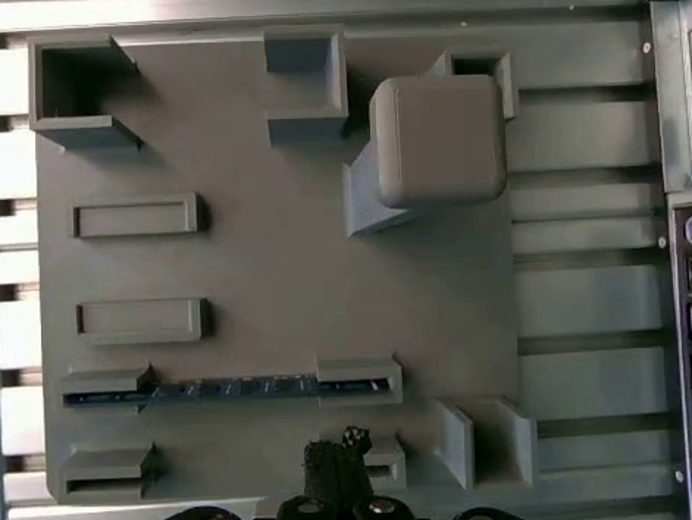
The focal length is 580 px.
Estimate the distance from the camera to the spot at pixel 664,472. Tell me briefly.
Looks like 29.1 cm.
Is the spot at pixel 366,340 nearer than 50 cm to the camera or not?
Yes
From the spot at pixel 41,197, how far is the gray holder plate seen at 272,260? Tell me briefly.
Roughly 10.9 cm.
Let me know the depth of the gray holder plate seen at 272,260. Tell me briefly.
Depth: 26.4 cm.
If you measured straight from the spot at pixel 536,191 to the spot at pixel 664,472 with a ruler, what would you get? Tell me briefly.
Just about 14.7 cm.
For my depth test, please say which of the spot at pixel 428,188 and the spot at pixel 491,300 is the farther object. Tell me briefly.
The spot at pixel 491,300 is further.
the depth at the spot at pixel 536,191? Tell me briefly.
Maybe 28.5 cm.
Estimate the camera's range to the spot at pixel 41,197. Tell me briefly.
Approximately 25.4 cm.
